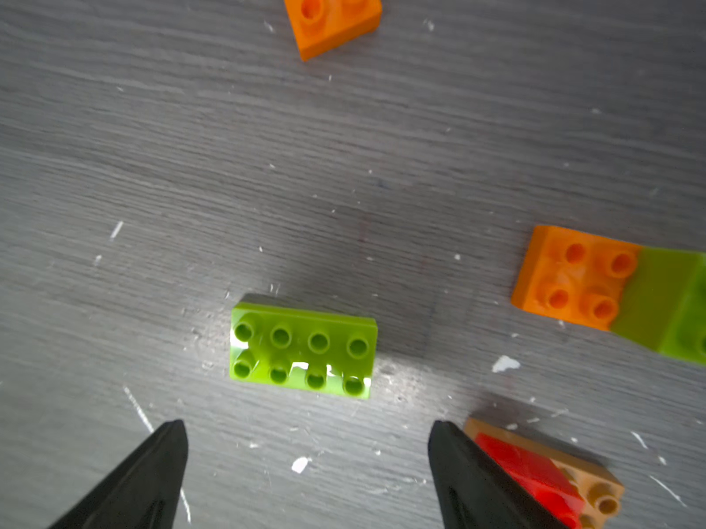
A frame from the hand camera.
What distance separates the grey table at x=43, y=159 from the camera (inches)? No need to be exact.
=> 5 in
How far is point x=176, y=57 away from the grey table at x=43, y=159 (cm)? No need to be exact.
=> 8 cm
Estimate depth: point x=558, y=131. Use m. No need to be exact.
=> 0.12 m
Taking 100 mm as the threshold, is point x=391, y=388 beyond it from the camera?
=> Yes
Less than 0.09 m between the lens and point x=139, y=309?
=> No
